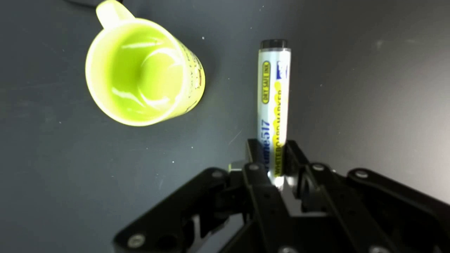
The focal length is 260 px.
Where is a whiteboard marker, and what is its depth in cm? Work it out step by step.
Pixel: (274, 91)
Endpoints: (257, 110), (287, 112)
Span in the image = sqrt((287 - 257)^2 + (112 - 110)^2) = 30 px
True span: about 1.9 cm
Distance from the camera = focal length * true span / span in the image = 260 * 1.9 / 30 = 16.5 cm
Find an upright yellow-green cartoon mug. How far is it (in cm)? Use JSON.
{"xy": [145, 73], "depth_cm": 29.8}
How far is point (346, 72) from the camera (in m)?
0.29
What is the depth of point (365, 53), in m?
0.28
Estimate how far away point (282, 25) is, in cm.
28.7
